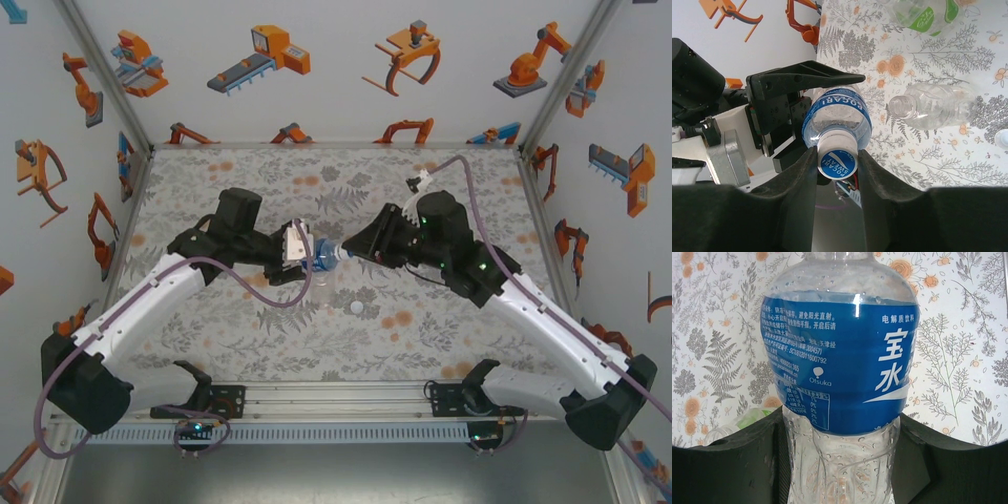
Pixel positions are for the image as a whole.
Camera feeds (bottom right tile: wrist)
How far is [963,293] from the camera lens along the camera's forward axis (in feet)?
1.025

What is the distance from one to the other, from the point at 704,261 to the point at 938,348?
536mm

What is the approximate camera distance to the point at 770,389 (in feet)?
1.264

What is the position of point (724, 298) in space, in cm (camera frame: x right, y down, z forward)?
(-24.5, -17.2, 44.0)

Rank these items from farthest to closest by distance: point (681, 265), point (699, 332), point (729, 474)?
point (681, 265) → point (699, 332) → point (729, 474)

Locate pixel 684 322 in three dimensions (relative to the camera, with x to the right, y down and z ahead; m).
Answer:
(-0.349, -0.127, 0.464)

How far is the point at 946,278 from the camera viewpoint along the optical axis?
321 mm

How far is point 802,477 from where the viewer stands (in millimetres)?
101

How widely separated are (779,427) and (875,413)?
2.10 inches

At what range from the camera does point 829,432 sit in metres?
0.077

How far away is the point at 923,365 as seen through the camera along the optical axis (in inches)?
12.47

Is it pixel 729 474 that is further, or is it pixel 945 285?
pixel 945 285

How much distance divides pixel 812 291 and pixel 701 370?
1.543ft

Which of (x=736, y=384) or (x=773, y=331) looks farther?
(x=736, y=384)

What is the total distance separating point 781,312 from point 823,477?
7.2cm

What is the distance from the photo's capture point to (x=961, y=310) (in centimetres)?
31.1

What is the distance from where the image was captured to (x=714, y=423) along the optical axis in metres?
0.411
